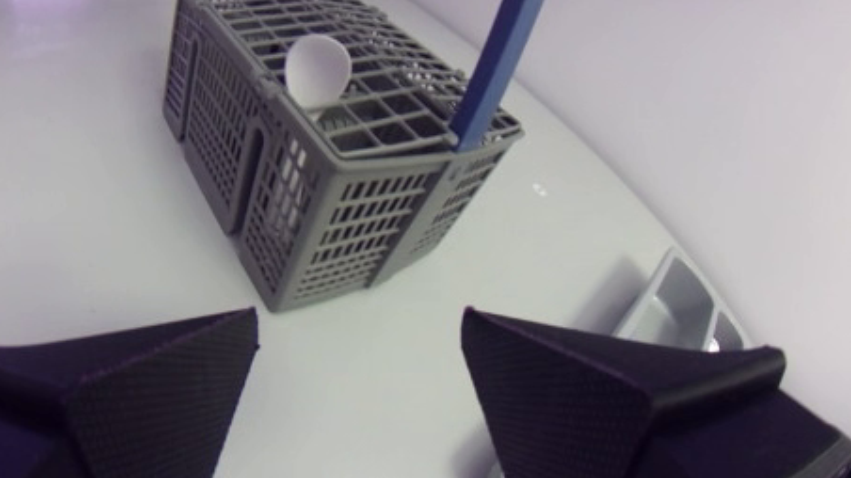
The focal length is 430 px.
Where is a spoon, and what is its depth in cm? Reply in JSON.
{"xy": [317, 70], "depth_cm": 16.9}
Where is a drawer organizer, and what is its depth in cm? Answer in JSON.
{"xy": [667, 294], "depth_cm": 38.4}
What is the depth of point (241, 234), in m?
0.237
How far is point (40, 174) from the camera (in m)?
0.233
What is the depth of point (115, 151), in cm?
27.5
